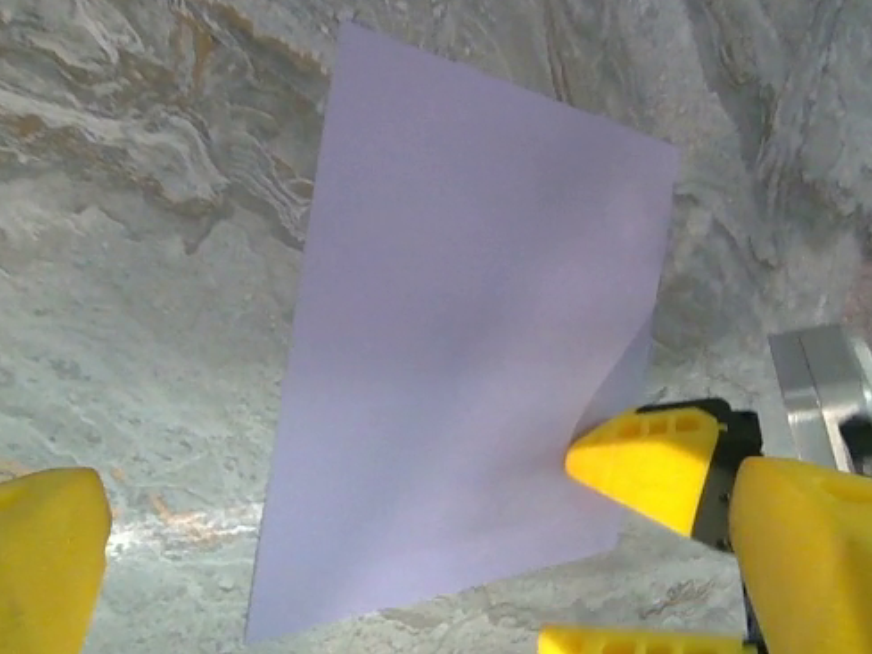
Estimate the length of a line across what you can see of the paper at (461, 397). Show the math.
Real size: about 19.7 cm
Edges: (430, 597), (511, 84)
Apparent size = sqrt((511 - 430)^2 + (597 - 84)^2) = 519 px
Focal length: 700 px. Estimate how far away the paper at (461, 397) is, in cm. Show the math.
Depth = focal length * real size / apparent size = 700 * 19.7 / 519 = 26.6 cm
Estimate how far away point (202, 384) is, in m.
0.200
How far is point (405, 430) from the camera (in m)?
0.249
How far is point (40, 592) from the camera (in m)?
0.078
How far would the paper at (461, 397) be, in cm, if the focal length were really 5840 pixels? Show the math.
Depth = focal length * real size / apparent size = 5840 * 19.7 / 519 = 221.7 cm
